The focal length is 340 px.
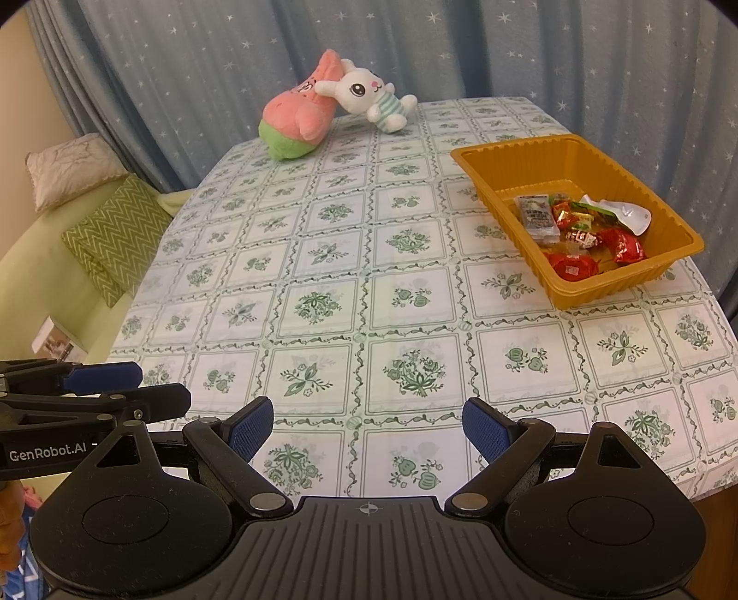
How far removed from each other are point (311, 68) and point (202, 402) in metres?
0.975

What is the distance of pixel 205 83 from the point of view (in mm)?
860

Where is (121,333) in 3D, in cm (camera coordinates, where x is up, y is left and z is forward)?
(-2.1, 37.6, 43.0)

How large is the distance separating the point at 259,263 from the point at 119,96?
4.275 ft

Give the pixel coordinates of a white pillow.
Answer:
[69, 169]

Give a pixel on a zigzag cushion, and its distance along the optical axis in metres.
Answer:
(116,231), 1.009 metres

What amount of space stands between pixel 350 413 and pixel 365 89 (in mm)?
577

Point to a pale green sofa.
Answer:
[42,277]

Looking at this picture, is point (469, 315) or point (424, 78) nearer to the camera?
point (469, 315)

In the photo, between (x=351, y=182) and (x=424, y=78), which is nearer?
(x=351, y=182)

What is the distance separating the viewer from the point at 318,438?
27.8 centimetres

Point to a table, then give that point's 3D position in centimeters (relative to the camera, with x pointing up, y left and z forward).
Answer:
(323,259), at (7.4, 5.4, 42.1)

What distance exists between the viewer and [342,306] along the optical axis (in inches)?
14.33

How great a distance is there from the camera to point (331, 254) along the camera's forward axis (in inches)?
16.68

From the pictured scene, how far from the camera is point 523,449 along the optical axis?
0.072m

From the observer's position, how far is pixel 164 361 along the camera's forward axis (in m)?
0.375

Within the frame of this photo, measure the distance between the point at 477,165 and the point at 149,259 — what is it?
1205 mm

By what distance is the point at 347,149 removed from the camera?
2.001 feet

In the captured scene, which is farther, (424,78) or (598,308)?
(424,78)

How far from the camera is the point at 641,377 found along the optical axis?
23.3cm

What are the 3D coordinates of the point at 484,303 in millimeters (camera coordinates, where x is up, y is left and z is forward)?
(16, -114, 325)
